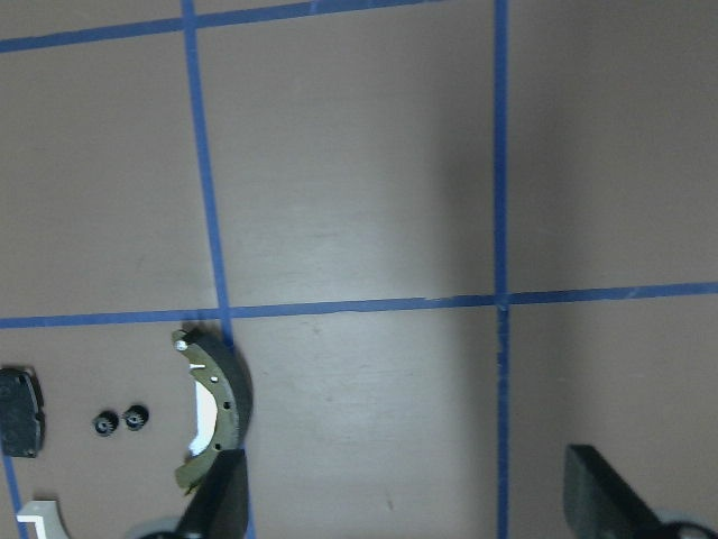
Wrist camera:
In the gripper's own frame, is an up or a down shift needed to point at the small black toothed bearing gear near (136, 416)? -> Down.
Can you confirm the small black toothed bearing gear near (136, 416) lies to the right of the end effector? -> Nope.
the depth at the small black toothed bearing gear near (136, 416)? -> Roughly 18.8 inches.
